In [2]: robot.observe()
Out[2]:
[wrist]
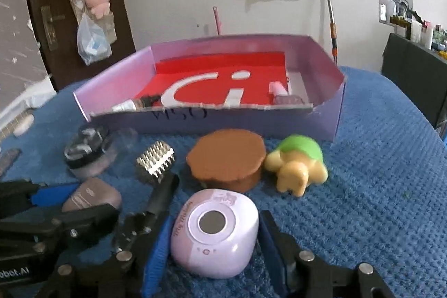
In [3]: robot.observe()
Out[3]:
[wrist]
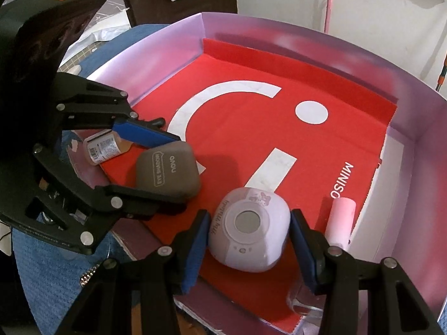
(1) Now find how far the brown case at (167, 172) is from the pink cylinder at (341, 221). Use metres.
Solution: 0.121 metres
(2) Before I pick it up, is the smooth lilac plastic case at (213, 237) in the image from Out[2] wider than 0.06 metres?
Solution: no
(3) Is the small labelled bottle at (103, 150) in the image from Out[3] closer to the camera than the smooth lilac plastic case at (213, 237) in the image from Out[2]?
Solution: no
